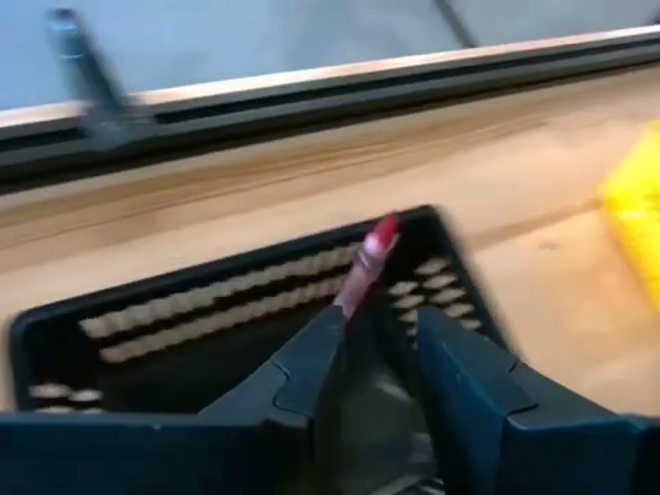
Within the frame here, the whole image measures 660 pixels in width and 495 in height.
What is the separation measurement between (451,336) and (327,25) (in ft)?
5.500

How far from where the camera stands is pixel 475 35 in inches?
69.30

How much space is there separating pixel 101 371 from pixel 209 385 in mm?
40

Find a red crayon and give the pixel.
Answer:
[366,268]

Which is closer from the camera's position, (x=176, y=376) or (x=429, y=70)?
(x=176, y=376)

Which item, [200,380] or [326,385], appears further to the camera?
[200,380]

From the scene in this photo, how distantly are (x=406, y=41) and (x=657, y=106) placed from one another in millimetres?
1440

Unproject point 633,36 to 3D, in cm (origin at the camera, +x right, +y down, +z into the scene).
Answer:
(24.4, -17.0, 34.8)

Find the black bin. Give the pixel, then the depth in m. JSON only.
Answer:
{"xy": [162, 322], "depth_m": 0.162}

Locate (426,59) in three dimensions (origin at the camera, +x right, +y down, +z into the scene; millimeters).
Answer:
(63, -122, 287)

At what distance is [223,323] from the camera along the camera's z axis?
18.2 cm

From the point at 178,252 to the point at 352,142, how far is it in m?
0.114

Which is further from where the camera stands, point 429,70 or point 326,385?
point 429,70

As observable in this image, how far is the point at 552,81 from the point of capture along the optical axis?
31.9 centimetres

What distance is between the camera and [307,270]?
17.6 centimetres

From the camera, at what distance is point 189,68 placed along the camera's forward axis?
133.8 cm

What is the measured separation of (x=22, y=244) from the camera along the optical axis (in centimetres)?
19.1

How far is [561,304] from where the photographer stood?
241mm

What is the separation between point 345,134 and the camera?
0.842 ft
